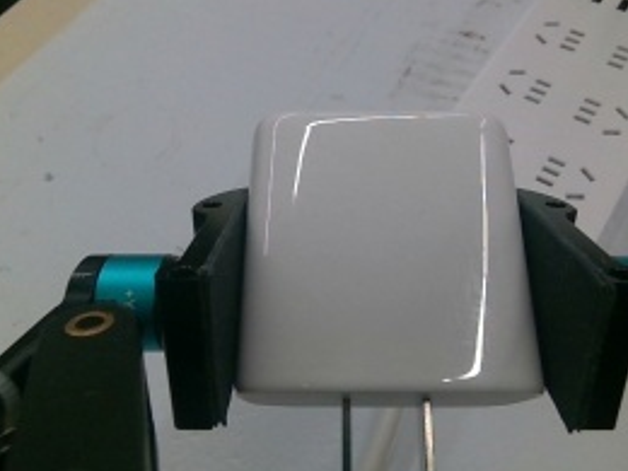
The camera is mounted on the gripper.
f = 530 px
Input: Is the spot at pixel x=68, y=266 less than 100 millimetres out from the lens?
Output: No.
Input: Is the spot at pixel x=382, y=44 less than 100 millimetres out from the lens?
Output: No.
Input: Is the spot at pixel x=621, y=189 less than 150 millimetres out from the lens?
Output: No.
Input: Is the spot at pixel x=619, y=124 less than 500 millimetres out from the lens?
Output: Yes.
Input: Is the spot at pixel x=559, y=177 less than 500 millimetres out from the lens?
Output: Yes.
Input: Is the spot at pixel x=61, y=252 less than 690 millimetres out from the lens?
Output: Yes.
